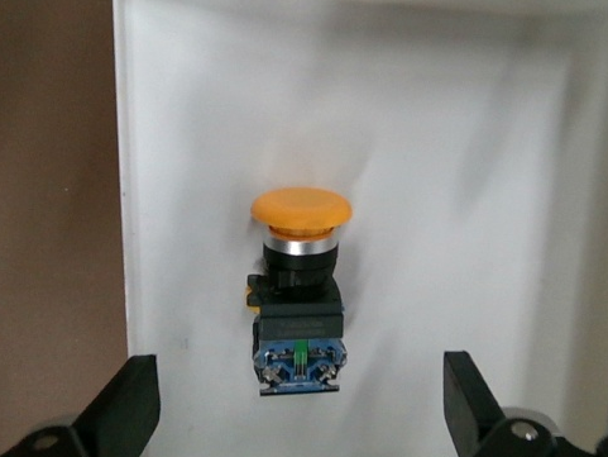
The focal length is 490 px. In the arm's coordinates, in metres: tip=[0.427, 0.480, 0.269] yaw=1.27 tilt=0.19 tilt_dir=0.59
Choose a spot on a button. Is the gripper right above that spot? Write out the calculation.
Button: at (300, 284)
Going straight down, the gripper lands at: (296, 329)
Gap right in the picture ≈ 0.003 m
Gap up in the picture ≈ 0.015 m
Picture right, in the arm's axes = (cos(yaw), sin(yaw)) = (cos(1.27), sin(1.27)) = (0.296, 0.955)
Picture up, in the arm's axes = (-sin(yaw), cos(yaw)) = (-0.955, 0.296)
Move = gap right × picture right + gap up × picture up = 0.003 × (0.296, 0.955) + 0.015 × (-0.955, 0.296) = (-0.013, 0.007) m
Target = tip + move = (0.427, 0.480) + (-0.013, 0.007) = (0.414, 0.487) m
Length of the move = √((-0.013)² + 0.007²) = 0.015 m
Lined up (within 0.02 m)? 0.015 < 0.02, so yes
